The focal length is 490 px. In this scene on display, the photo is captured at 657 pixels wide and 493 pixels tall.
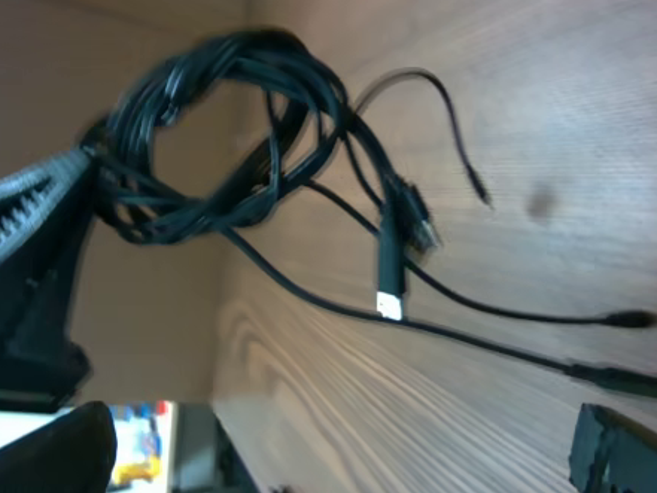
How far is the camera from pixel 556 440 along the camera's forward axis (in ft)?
0.84

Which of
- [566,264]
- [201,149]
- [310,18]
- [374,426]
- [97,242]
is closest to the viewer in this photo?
[566,264]

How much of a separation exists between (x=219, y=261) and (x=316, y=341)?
1.445ft

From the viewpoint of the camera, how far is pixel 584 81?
0.25m

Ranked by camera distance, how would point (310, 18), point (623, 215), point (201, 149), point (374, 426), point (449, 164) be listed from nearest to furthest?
point (623, 215), point (449, 164), point (374, 426), point (310, 18), point (201, 149)

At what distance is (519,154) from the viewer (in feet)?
0.96

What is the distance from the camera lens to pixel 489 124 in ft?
1.04

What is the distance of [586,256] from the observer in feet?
0.81

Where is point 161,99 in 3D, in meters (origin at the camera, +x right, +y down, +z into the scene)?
(-0.062, -0.055, 0.184)

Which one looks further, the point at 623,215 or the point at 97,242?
the point at 97,242

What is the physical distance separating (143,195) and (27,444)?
4.95 inches

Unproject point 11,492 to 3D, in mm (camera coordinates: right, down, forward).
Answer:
(-44, 34, 68)

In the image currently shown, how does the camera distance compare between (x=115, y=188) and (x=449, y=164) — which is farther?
(x=449, y=164)

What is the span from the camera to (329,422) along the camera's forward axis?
498mm

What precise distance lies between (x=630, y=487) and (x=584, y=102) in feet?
0.76

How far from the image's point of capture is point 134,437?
2.04m

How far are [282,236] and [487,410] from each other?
0.40 metres

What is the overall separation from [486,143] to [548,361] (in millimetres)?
145

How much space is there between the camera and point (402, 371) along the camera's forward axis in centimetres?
38.9

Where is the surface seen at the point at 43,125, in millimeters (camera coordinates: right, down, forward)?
(-442, -188, 771)

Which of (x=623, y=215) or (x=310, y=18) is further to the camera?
(x=310, y=18)

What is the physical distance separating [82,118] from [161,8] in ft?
0.75

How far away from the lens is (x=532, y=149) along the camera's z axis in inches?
11.15
